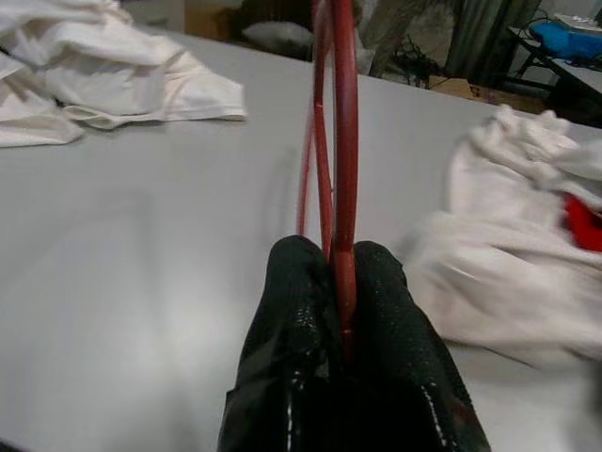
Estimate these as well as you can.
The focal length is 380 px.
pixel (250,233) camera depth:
282 millimetres
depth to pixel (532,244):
237 millimetres
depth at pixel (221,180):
335 millimetres
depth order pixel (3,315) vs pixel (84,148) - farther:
pixel (84,148)
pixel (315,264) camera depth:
77 millimetres
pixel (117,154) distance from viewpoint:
344 millimetres
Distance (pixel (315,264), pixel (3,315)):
206 millimetres
